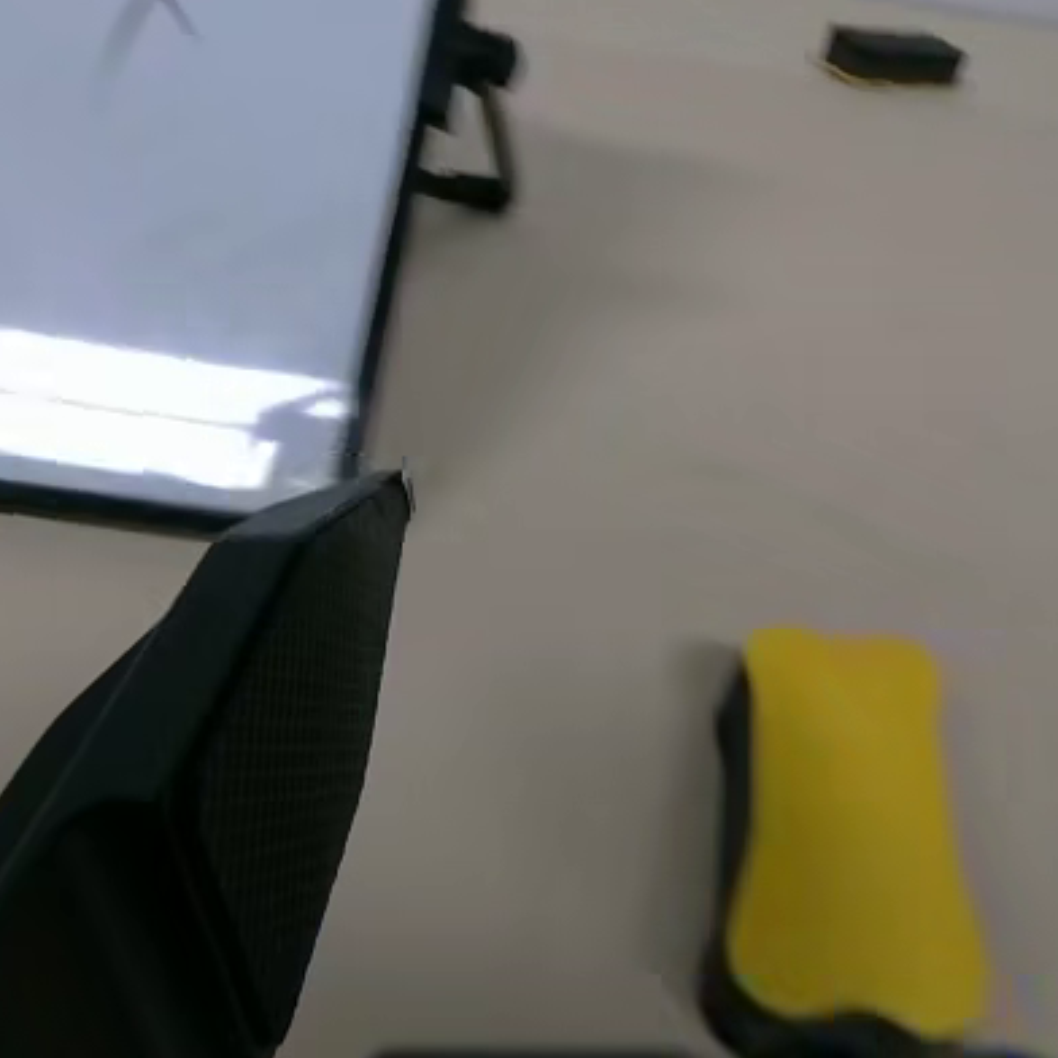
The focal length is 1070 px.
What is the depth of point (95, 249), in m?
0.228
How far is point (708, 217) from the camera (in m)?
0.363
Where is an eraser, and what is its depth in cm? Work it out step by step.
Pixel: (846, 856)
Opposite edges: (719, 844), (956, 844)
Size in pixels = 956 - 719 = 237 px
Real size: about 3.9 cm
Depth = focal length * real size / size in pixels = 1070 * 3.9 / 237 = 17.6 cm
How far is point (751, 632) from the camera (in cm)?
21.5
